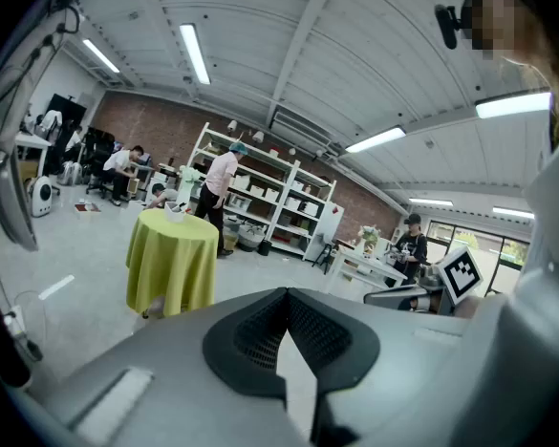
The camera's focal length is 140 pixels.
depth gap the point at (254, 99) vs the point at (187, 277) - 1.7 m
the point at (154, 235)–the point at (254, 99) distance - 3.2 m
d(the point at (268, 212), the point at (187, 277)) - 2.7 m
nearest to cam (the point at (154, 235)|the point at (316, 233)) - the point at (154, 235)
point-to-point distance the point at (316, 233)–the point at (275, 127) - 2.5 m
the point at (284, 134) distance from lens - 3.0 m
